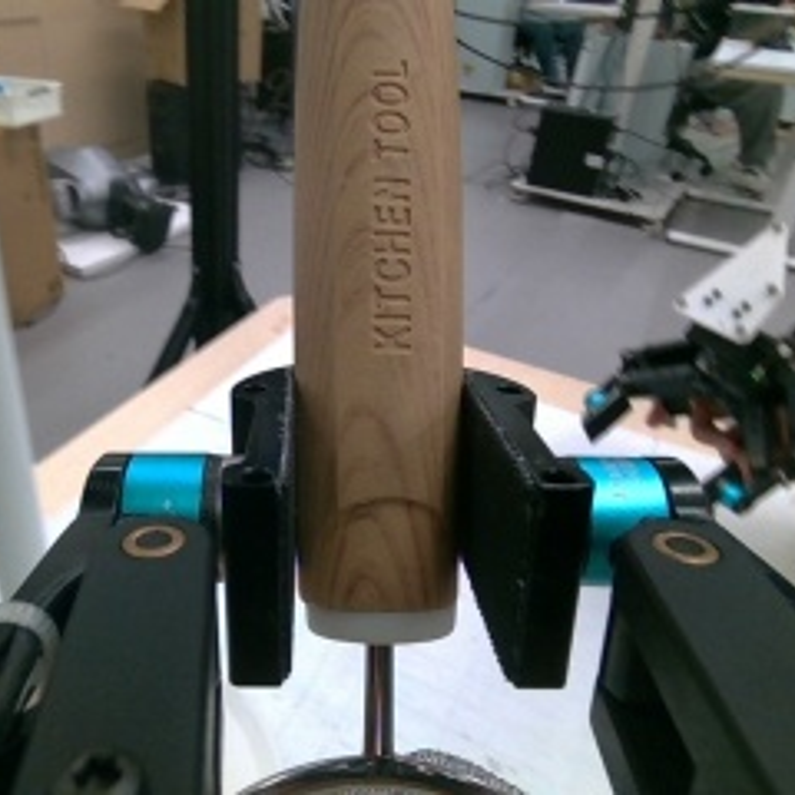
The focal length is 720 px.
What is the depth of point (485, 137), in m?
4.184
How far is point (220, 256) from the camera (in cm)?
160.4
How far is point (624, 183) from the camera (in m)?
3.480
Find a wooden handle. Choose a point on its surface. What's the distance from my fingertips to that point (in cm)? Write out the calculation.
Where the fingertips would meet: pixel (369, 445), depth ≈ 11.4 cm
Wooden handle: pixel (379, 349), depth ≈ 9.4 cm
Forward = object depth − fingertip depth = 9.4 − 11.4 = -2.0 cm
Right of the fingertips ≈ 0.0 cm
Down from the fingertips ≈ -1.4 cm
Straight-line distance = √(forward² + right² + down²) = √((-2.0)² + 0.0² + (-1.4)²) = 2.4 cm
